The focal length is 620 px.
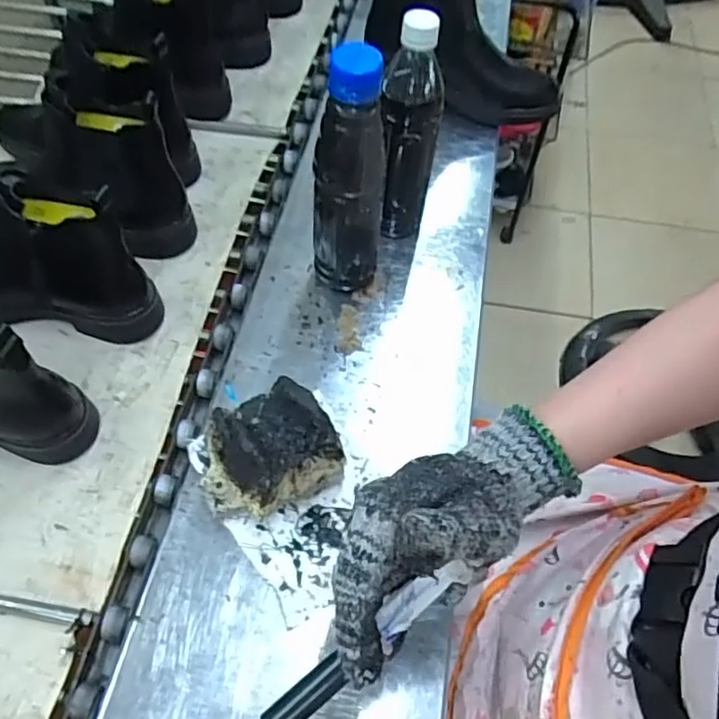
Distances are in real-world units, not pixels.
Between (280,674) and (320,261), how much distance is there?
37.6 cm

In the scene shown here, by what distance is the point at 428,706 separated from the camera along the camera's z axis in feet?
1.957

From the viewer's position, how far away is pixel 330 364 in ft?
1.920

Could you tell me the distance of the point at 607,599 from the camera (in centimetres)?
34.6

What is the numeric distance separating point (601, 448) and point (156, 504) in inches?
14.57

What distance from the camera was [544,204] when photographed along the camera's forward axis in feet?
5.671

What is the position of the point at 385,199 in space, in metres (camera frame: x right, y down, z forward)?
(0.026, -0.162, 0.652)

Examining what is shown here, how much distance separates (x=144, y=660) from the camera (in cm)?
42.4

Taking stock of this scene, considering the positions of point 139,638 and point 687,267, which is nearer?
point 139,638

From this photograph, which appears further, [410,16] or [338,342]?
[338,342]

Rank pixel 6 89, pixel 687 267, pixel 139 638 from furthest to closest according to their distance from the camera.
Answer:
1. pixel 687 267
2. pixel 6 89
3. pixel 139 638

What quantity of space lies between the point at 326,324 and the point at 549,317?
1110 mm

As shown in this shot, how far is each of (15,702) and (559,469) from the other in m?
0.413

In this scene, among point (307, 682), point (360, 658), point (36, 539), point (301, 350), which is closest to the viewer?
point (360, 658)

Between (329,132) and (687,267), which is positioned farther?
(687,267)

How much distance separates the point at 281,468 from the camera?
0.447 meters

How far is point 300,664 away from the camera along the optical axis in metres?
0.430

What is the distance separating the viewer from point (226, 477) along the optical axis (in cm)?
47.3

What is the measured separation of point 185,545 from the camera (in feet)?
1.557

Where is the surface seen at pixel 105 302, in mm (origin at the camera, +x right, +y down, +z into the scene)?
(-241, -53, 592)

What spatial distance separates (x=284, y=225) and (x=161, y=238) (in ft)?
0.435

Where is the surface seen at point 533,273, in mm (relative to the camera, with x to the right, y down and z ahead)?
(447, -219, 1645)

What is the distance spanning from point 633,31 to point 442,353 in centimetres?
225.9
